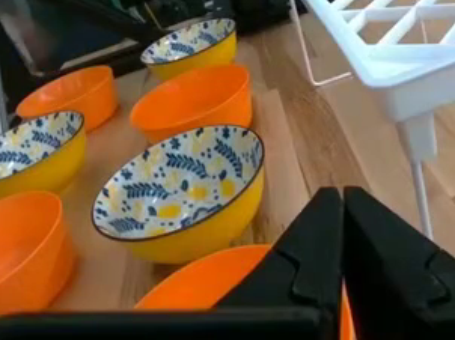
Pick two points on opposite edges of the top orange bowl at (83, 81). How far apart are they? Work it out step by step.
Real span ≈ 11.7 cm
Opposite edges: (17, 113), (114, 93)
Span in the image = √((114 − 17)² + (113 − 93)²) = 99 px
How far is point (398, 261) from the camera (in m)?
0.069
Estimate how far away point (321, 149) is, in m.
0.395
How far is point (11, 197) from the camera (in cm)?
39.2
